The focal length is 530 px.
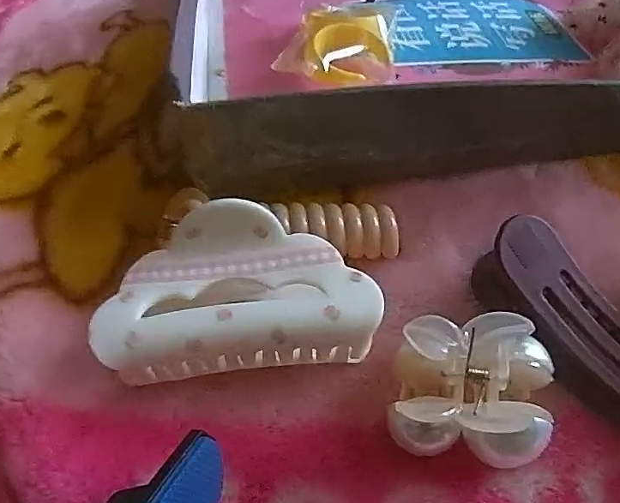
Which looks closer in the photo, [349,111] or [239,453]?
[239,453]

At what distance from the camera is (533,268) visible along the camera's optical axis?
144 mm

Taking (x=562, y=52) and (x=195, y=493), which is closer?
(x=195, y=493)

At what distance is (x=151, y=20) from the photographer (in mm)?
278

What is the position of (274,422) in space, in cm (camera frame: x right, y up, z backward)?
(-1.1, -4.5, -13.7)

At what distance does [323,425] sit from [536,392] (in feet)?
0.202

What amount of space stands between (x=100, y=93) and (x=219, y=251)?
0.461 feet

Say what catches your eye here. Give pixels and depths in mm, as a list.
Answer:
- brown barrette [618, 341]: 139 mm

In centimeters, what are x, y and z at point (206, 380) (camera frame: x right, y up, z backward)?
(-3.0, -3.5, -14.4)

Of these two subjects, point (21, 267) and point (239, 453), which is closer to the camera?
point (239, 453)

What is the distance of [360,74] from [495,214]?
83 millimetres

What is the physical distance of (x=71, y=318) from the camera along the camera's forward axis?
154 millimetres

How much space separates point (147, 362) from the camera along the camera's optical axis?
4.96 inches

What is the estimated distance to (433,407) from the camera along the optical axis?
122 mm

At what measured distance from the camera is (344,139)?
162 millimetres

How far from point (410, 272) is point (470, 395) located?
0.052 metres

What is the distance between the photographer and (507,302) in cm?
14.9

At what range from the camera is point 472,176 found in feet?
0.612
